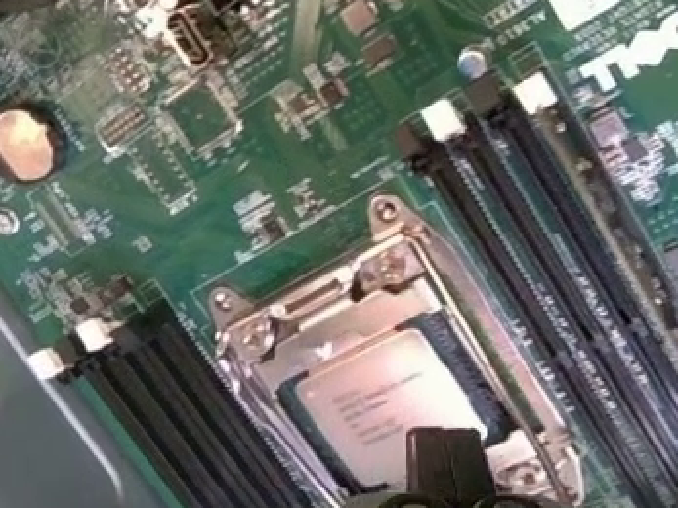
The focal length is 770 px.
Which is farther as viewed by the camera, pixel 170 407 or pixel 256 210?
pixel 170 407

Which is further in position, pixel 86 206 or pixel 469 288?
pixel 86 206

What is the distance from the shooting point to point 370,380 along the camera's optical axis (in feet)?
0.685

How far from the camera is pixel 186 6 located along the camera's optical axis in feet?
0.597

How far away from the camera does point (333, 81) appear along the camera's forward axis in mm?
188

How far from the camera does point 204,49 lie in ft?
0.593

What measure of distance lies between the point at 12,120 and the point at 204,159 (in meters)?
0.054

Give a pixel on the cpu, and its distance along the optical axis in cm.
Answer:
[385, 399], 21.0 cm

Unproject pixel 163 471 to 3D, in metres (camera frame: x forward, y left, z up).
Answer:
(0.246, 0.054, -0.068)

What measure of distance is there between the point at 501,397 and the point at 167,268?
0.328ft

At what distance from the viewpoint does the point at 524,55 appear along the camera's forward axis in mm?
174

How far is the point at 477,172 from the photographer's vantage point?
181mm

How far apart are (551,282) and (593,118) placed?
41 mm

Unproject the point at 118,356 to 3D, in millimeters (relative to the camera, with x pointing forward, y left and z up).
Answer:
(233, 65, -30)

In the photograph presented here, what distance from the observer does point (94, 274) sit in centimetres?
23.1

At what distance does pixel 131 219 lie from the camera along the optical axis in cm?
22.0

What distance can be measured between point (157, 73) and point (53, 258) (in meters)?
0.069

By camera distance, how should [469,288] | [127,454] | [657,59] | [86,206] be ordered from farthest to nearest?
1. [127,454]
2. [86,206]
3. [469,288]
4. [657,59]
